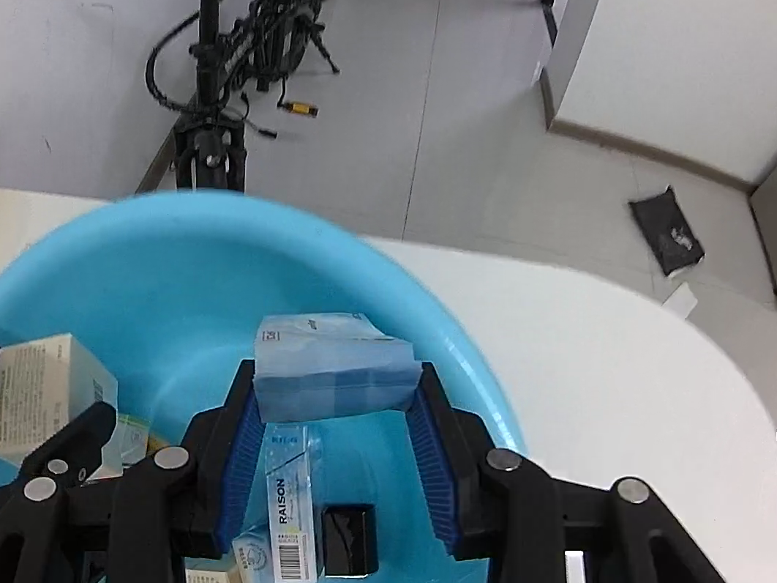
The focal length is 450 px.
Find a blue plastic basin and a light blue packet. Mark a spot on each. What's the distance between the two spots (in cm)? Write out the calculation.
Blue plastic basin: at (56, 280), depth ≈ 20.2 cm
Light blue packet: at (334, 376), depth ≈ 10.6 cm
Offset in the image plane ≈ 14.4 cm
Depth offset = 20.2 − 10.6 = 9.6 cm
Straight-line distance = √(offset in the image plane² + depth offset²) = √(14.4² + 9.6²) = 17.3 cm
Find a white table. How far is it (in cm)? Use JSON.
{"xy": [590, 354], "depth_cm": 30.1}
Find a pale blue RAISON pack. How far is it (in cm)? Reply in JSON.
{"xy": [290, 507], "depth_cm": 19.7}
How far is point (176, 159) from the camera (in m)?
0.94
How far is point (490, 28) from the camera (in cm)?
172.9
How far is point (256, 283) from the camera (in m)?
0.21
